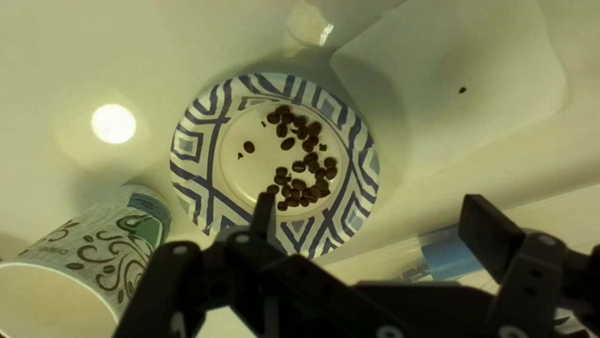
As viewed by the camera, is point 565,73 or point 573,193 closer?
point 565,73

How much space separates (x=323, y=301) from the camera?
0.081 metres

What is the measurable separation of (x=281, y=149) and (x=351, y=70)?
79 millimetres

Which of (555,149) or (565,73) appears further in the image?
(555,149)

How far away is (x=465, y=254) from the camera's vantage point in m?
0.267

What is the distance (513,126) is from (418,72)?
0.267ft

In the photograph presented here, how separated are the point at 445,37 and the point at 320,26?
0.268 feet

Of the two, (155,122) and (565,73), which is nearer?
(565,73)

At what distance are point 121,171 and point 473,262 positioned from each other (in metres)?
0.296

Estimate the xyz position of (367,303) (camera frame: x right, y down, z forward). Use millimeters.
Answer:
(14, 30, 77)

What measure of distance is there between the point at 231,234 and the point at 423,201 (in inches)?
8.23

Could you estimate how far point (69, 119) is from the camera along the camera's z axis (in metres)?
0.275

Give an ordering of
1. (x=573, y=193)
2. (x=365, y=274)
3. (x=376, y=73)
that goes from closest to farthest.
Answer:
(x=376, y=73) → (x=573, y=193) → (x=365, y=274)

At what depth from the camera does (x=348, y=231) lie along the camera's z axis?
262 millimetres

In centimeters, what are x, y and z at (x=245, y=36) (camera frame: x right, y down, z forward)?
(-3.9, -9.1, 23.5)

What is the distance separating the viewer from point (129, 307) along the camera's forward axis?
0.278 feet

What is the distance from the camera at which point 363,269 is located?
1.064ft

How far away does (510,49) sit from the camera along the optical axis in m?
0.225

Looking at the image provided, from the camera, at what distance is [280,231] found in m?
0.289

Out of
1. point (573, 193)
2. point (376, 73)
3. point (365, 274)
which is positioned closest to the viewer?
point (376, 73)

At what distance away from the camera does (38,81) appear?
0.861 ft

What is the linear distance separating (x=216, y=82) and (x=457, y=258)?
227 mm

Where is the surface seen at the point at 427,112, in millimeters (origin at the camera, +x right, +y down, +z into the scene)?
(90, -42, 249)
